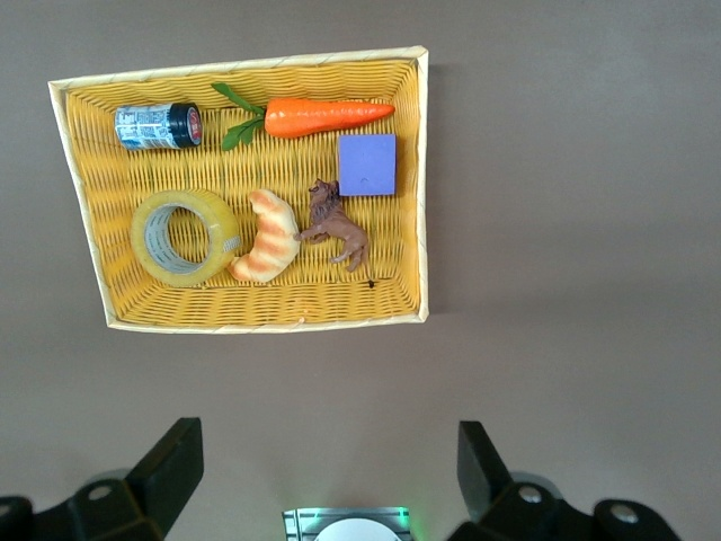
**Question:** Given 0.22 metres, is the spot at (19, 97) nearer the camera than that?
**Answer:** no

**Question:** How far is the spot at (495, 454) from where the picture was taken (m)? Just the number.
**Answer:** 0.125

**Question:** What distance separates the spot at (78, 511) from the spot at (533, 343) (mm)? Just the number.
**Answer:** 562

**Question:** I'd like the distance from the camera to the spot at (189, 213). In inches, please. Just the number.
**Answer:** 21.4

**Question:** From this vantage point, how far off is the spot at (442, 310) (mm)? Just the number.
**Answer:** 570

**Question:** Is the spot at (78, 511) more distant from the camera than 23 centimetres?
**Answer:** no

